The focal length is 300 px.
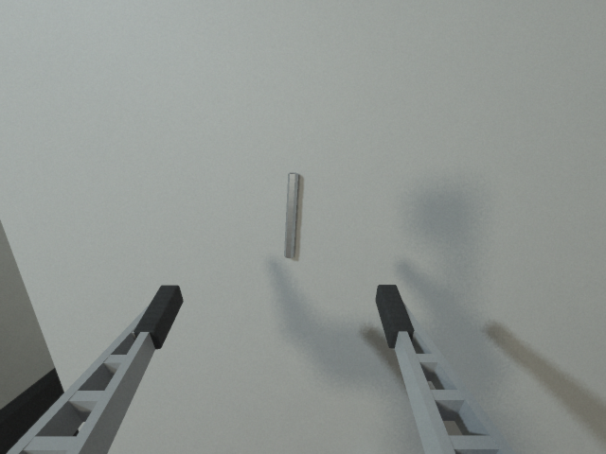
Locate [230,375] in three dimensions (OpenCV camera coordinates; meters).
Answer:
(-0.061, 0.124, 0.254)

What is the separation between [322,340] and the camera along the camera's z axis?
0.767 feet

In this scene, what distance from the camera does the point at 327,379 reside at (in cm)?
24.3

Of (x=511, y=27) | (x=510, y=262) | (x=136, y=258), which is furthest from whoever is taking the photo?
(x=136, y=258)

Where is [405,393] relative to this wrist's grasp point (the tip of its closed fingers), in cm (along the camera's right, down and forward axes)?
(9.0, 10.3, 11.2)

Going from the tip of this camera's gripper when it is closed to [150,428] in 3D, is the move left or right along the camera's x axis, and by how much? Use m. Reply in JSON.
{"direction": "left", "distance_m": 0.132}

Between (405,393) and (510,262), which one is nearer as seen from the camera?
(510,262)

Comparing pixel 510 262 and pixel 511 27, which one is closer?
pixel 511 27

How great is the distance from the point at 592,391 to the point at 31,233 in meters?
0.438

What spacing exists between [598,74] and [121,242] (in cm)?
32.5

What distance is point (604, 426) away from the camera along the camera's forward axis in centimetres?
22.2

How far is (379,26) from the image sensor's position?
17.5 cm

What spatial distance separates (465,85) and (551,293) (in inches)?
5.80

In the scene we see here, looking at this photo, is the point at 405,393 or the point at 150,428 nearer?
the point at 405,393

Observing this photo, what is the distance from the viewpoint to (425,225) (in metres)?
0.201

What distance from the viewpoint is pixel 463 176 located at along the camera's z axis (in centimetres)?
19.0

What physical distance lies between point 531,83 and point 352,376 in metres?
0.229

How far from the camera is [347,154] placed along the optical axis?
196 millimetres

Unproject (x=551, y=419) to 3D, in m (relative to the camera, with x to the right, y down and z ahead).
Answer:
(0.185, 0.144, 0.226)

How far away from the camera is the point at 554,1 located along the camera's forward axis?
0.530 feet

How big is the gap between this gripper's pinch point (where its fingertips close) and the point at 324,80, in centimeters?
13.4

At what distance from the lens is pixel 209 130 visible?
7.99 inches

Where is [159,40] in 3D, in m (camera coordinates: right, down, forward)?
(-0.091, -0.118, 0.192)

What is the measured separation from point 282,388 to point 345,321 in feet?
0.271

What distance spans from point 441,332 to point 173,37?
26.8cm

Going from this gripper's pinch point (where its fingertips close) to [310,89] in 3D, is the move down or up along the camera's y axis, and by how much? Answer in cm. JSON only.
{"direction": "up", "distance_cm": 11.3}

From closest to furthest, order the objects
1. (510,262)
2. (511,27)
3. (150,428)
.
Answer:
(511,27) < (510,262) < (150,428)
